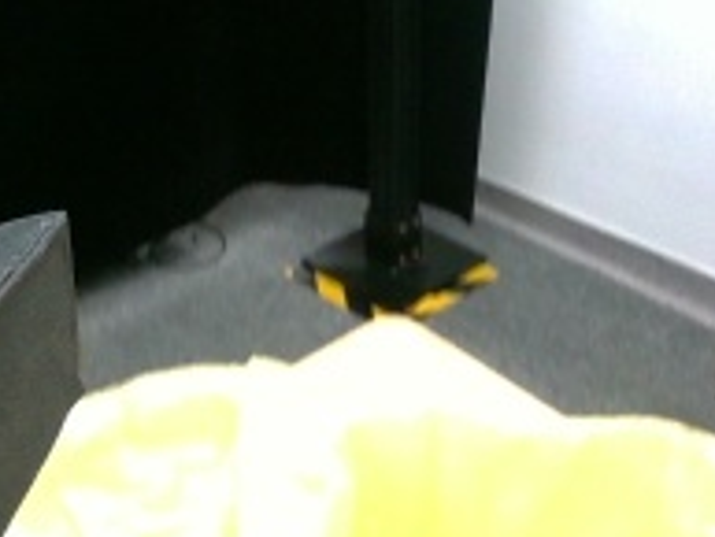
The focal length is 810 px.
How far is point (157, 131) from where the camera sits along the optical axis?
1.489 meters

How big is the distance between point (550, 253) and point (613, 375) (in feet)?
1.305

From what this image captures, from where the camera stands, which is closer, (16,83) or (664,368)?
(16,83)

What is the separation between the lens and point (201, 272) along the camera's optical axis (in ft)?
5.830

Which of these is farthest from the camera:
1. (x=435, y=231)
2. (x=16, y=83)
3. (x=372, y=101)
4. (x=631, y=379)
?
(x=435, y=231)

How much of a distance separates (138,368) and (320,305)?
0.387 meters

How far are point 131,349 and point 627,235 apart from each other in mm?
1047

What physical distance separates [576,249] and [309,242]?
0.600 m

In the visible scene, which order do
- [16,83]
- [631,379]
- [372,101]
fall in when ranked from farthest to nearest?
[372,101]
[631,379]
[16,83]

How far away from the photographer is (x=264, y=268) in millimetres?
1794

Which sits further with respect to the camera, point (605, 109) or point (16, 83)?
point (605, 109)

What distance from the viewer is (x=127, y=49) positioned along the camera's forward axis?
4.456 feet

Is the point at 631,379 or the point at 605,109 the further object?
the point at 605,109

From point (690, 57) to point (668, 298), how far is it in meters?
0.493

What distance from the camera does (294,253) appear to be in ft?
6.025

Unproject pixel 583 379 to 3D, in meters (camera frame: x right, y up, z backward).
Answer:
(0.403, -0.196, -1.472)

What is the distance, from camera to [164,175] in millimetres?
1553

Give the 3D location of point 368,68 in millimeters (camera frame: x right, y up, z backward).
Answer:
(22, 403, -1587)

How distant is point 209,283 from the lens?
1.744 metres

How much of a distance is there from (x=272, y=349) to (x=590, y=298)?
65.5 cm

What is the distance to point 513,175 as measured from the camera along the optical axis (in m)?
1.887

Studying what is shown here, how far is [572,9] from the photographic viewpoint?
5.130 ft

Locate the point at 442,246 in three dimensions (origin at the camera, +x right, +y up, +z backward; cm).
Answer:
(19.0, 5.3, -182.1)
